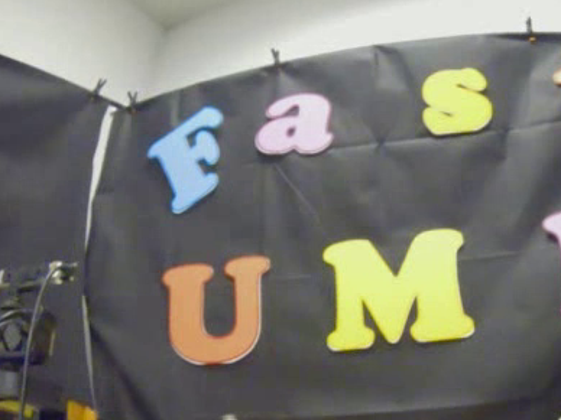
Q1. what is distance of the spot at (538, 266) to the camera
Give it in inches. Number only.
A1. 37.9

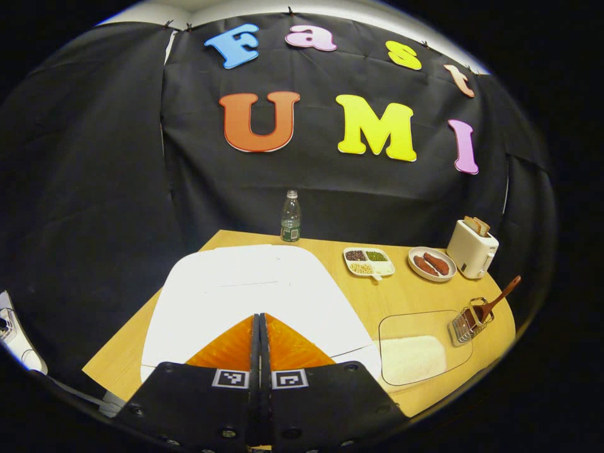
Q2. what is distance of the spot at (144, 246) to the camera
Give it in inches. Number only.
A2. 23.9

